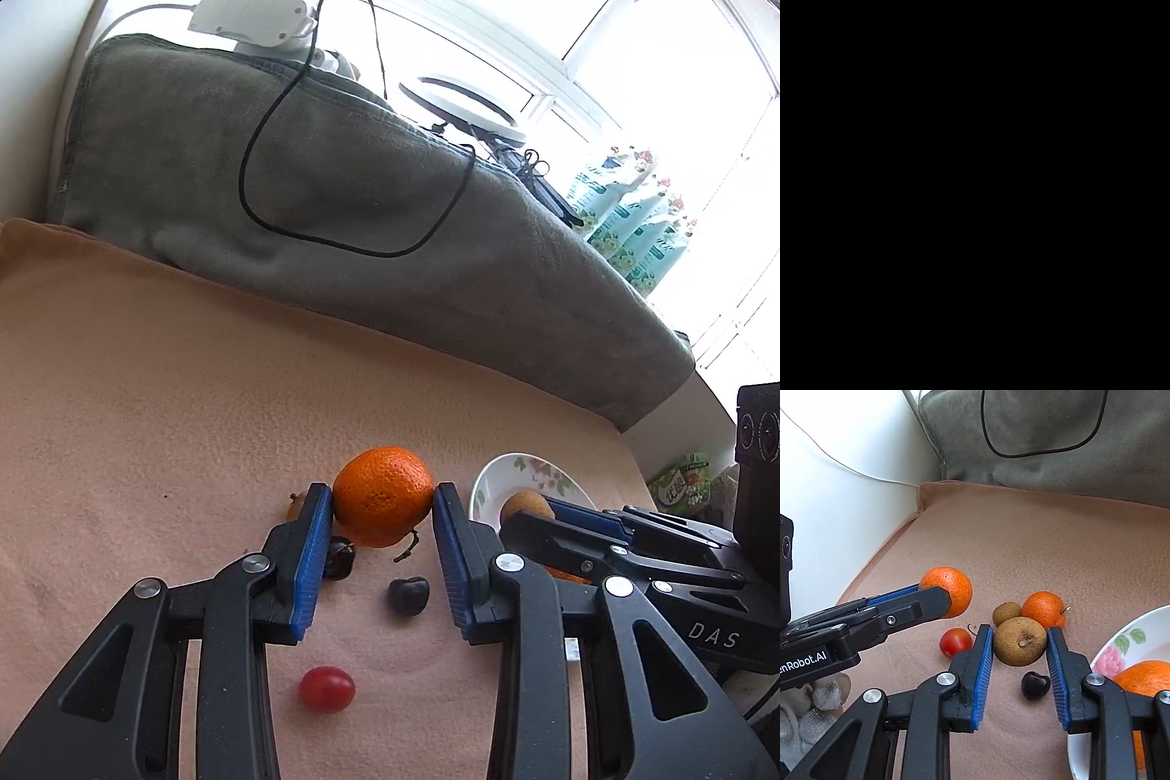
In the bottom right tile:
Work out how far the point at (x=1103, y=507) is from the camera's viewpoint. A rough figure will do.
It's roughly 26 cm from the lens.
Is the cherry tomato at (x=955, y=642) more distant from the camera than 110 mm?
yes
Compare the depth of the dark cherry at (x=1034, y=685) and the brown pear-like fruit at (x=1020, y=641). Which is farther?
The dark cherry lies farther out.
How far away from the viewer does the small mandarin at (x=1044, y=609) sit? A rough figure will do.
I'd say 19 cm.
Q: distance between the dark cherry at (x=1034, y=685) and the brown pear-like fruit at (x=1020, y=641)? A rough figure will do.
About 9 cm, straight-line.
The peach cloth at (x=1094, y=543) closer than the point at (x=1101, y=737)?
no
